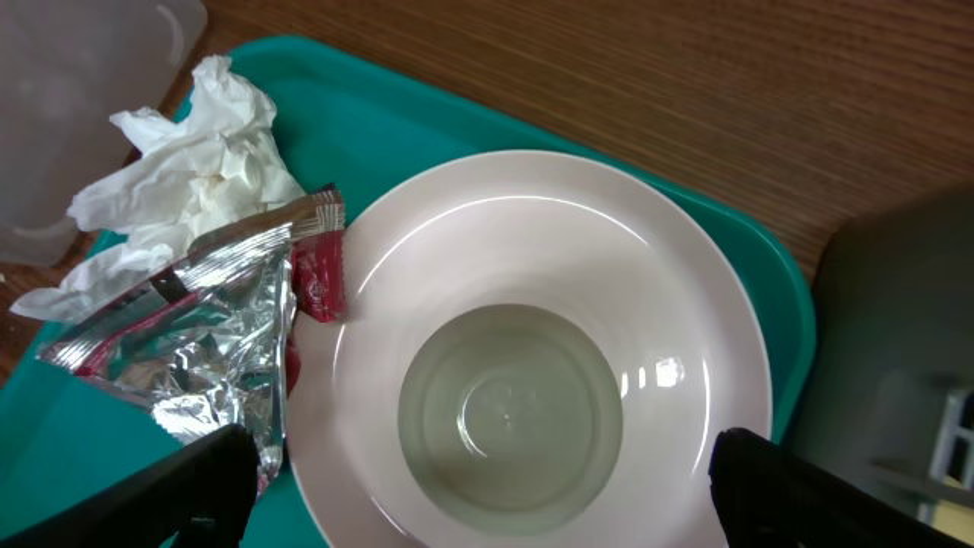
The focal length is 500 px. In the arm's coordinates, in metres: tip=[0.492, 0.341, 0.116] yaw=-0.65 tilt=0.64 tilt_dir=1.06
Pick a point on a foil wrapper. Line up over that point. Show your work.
Foil wrapper: at (180, 349)
Where the gripper would land: (510, 412)
Error right in the image ≈ -0.120 m
Error up in the image ≈ 0.023 m
Image right, in the arm's axes = (cos(yaw), sin(yaw)) = (cos(-0.65), sin(-0.65)) = (0.796, -0.605)
Image up, in the arm's axes = (-sin(yaw), cos(yaw)) = (0.605, 0.796)
Move = error right × image right + error up × image up = -0.120 × (0.796, -0.605) + 0.023 × (0.605, 0.796) = (-0.082, 0.091) m
New position = tip + move = (0.492, 0.341) + (-0.082, 0.091) = (0.410, 0.432) m
Distance to move = √((-0.082)² + 0.091²) = 0.122 m
Lined up before moving (within 0.02 m)? 0.122 ≥ 0.02, so no
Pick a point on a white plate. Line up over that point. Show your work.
White plate: at (519, 227)
Where the gripper would land: (510, 412)
Error right in the image ≈ 0.004 m
Error up in the image ≈ 0.079 m
Image right, in the arm's axes = (cos(yaw), sin(yaw)) = (cos(-0.65), sin(-0.65)) = (0.796, -0.605)
Image up, in the arm's axes = (-sin(yaw), cos(yaw)) = (0.605, 0.796)
Move = error right × image right + error up × image up = 0.004 × (0.796, -0.605) + 0.079 × (0.605, 0.796) = (0.051, 0.060) m
New position = tip + move = (0.492, 0.341) + (0.051, 0.060) = (0.543, 0.401) m
Distance to move = √(0.051² + 0.060²) = 0.079 m
Lined up before moving (within 0.02 m)? 0.079 ≥ 0.02, so no
